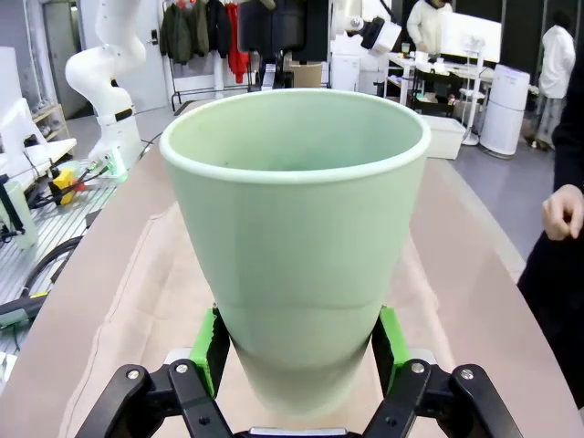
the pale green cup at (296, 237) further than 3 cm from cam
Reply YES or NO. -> YES
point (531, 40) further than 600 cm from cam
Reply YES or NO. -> NO
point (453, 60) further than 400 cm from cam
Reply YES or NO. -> NO
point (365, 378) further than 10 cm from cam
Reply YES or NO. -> YES
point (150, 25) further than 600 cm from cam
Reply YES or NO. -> NO
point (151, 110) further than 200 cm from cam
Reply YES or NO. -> YES
